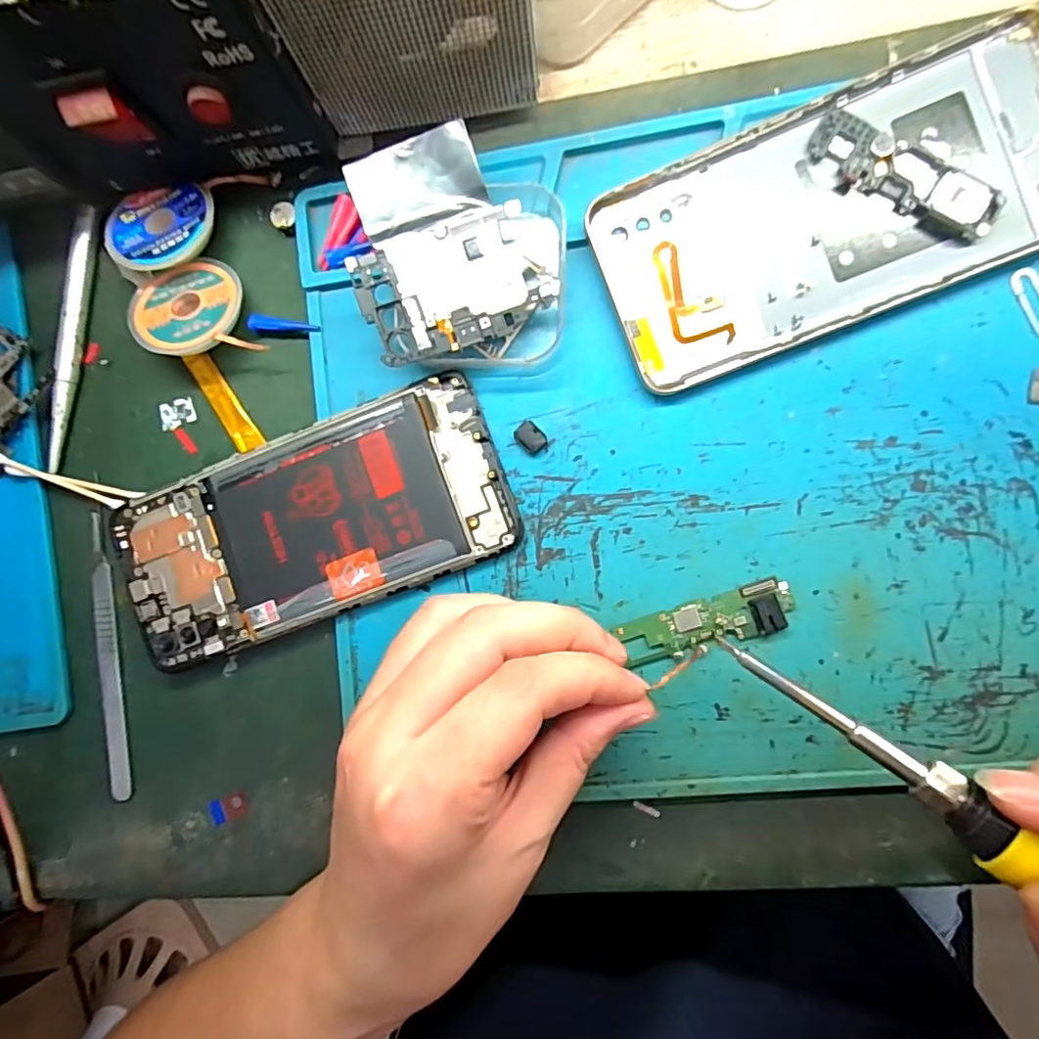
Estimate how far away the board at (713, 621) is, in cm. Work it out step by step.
Edge pixels: (626, 651), (793, 599)
Real size across the line of sight ~ 6.4 cm
Size in the image = sqrt((793 - 626)**2 + (651 - 599)**2) = 175 px
Focal length ~ 560 px
Distance from the camera = focal length * real size / size in the image = 560 * 6.4 / 175 = 20.5 cm
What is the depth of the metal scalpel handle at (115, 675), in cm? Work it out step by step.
Edge pixels: (94, 512), (122, 802)
Real size across the line of sight ~ 12.3 cm
Size in the image = sqrt((122 - 94)**2 + (802 - 512)**2) = 291 px
Distance from the camera = focal length * real size / size in the image = 560 * 12.3 / 291 = 23.7 cm
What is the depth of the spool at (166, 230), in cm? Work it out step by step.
Edge pixels: (104, 230), (214, 230)
Real size across the line of sight ~ 4.4 cm
Size in the image = 214 - 104 = 110 px
Distance from the camera = focal length * real size / size in the image = 560 * 4.4 / 110 = 22.4 cm
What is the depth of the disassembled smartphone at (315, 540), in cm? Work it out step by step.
Edge pixels: (128, 594), (497, 456)
Real size across the line of sight ~ 15.5 cm
Size in the image = sqrt((497 - 128)**2 + (594 - 456)**2) = 394 px
Distance from the camera = focal length * real size / size in the image = 560 * 15.5 / 394 = 22.0 cm
